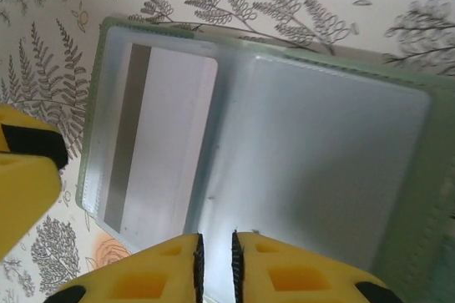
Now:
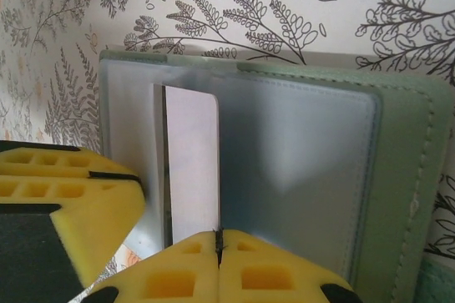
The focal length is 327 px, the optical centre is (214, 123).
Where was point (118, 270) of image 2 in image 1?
[81, 264]
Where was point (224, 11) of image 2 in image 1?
[255, 3]
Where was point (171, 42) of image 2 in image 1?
[187, 27]
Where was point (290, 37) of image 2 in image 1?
[322, 33]
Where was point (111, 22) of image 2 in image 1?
[110, 1]
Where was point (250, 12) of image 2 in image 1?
[284, 6]
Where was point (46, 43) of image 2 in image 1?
[9, 16]
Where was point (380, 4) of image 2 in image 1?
[409, 12]
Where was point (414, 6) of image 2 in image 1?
[438, 16]
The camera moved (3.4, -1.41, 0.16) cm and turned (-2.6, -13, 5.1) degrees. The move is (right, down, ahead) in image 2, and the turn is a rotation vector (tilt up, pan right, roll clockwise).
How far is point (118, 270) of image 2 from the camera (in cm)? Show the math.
In image 1: (81, 264)
Lens distortion: small
Corrected for the turn = (81, 264) rotated by (2.6, 13, -5.1) degrees = (174, 246)
Shift in x = 174 - 118 = 56 px
Pixels from centre = 174 - 214 = -40 px
Depth = (focal length * move right - pixels from centre * move ahead) / shift = (327 * 3.4 - (-40) * 0.16) / 56 = (1111.8 - (-6.4)) / 56 = 1118.2 / 56 = 20.0 cm
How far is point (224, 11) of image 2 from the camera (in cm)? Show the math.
In image 1: (255, 3)
Lens distortion: small
Corrected for the turn = (255, 3) rotated by (2.6, 13, -5.1) degrees = (323, -28)
Shift in x = 323 - 224 = 99 px
Pixels from centre = 323 - 214 = 109 px
Depth = (focal length * move right - pixels from centre * move ahead) / shift = (327 * 3.4 - 109 * 0.16) / 99 = (1111.8 - 17.44) / 99 = 1094.36 / 99 = 11.1 cm
